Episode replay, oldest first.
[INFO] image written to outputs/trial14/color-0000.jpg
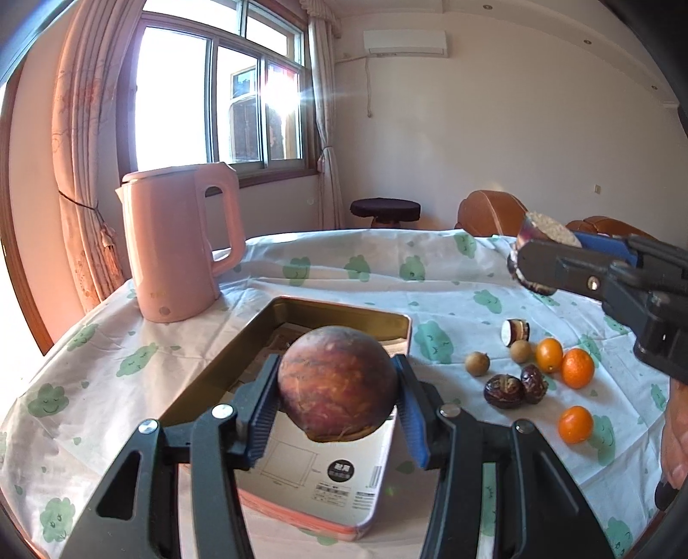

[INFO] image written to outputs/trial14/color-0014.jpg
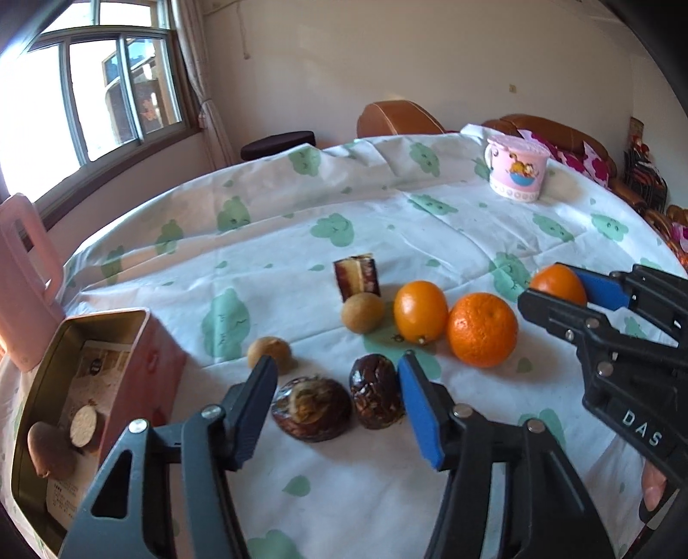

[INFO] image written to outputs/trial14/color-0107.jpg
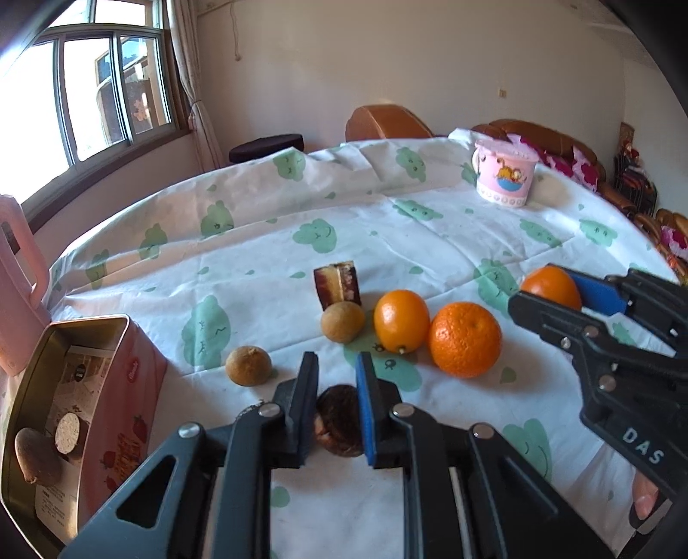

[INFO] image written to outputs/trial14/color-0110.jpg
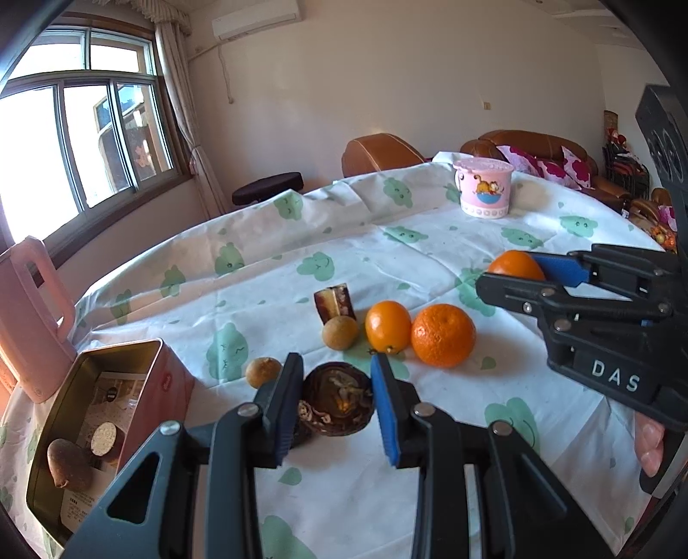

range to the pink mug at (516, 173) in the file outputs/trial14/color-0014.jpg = 10.7 in
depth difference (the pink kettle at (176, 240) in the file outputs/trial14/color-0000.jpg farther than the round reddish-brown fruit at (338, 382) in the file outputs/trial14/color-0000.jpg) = 8.5 in
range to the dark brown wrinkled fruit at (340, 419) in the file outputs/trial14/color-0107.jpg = 4.1 in
